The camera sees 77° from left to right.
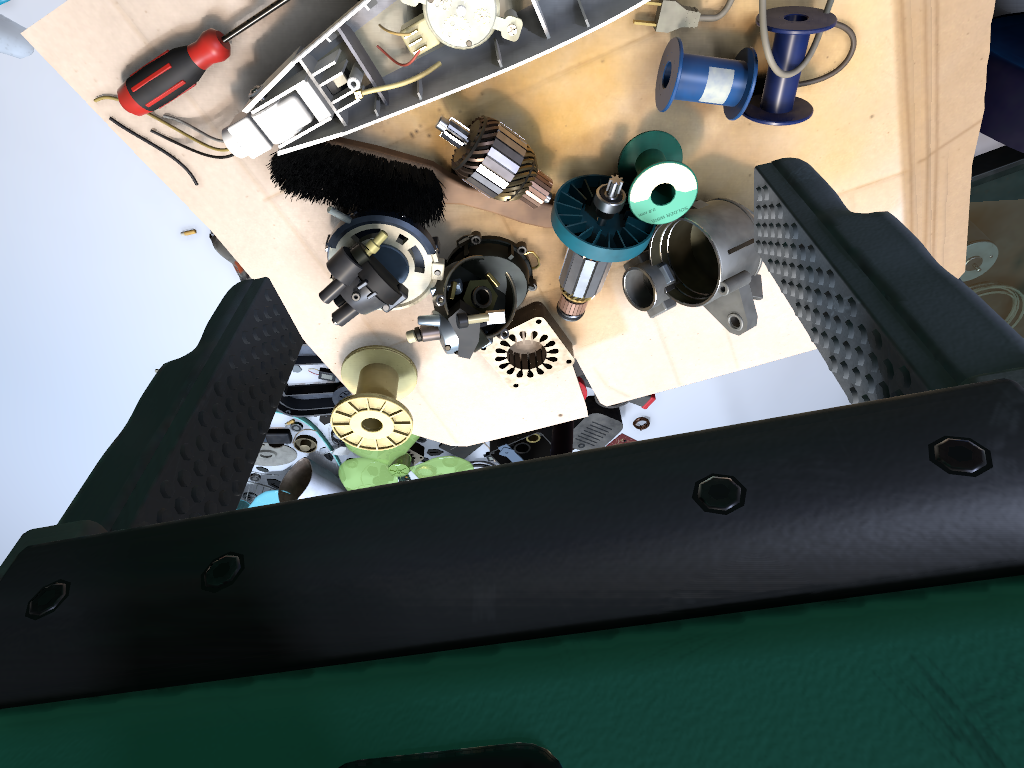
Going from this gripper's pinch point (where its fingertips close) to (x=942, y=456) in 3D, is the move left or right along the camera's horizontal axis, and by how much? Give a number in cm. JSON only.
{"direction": "right", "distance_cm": 3.9}

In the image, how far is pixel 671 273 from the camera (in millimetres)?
518

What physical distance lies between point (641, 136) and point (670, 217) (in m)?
0.064

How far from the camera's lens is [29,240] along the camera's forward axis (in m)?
1.234

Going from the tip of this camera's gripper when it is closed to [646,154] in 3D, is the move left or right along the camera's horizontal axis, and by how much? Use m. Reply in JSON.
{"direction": "right", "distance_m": 0.100}

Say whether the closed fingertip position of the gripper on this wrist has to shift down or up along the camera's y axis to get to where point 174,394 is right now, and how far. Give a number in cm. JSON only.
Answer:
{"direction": "down", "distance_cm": 3.1}

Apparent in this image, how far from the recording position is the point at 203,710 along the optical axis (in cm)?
5.5

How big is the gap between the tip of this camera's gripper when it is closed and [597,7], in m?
0.315

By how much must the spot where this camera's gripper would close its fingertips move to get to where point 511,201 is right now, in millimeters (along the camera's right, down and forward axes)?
(1, -112, 346)

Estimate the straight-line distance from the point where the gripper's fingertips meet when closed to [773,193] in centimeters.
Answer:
5.8

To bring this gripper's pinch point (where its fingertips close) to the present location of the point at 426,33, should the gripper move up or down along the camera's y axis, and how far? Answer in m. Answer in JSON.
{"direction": "up", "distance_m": 0.186}

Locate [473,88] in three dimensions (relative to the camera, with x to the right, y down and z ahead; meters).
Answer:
(-0.027, -0.205, 0.447)

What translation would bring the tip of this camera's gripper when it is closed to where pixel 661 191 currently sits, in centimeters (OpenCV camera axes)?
(11.1, -11.3, 32.3)

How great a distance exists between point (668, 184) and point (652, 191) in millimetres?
12

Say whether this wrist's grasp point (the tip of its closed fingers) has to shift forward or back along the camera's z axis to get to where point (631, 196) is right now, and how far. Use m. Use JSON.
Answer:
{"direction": "forward", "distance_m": 0.305}

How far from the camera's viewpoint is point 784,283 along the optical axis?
0.129 m

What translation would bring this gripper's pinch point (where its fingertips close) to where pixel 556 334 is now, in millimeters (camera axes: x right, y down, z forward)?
(41, -16, 432)

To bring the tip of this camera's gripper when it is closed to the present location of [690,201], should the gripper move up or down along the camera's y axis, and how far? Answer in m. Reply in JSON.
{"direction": "up", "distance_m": 0.102}

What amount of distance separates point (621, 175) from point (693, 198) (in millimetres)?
65

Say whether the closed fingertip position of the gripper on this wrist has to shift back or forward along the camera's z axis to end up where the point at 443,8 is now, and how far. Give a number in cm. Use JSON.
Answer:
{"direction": "forward", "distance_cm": 23.0}
